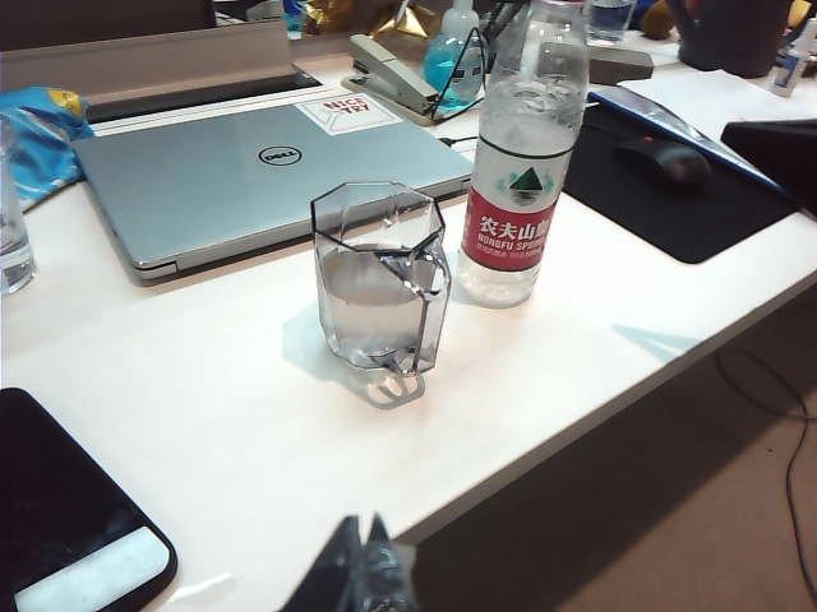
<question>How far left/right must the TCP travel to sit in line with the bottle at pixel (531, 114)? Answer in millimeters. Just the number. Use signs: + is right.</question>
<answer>74</answer>
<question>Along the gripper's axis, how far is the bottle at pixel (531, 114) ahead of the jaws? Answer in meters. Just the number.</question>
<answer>0.299</answer>
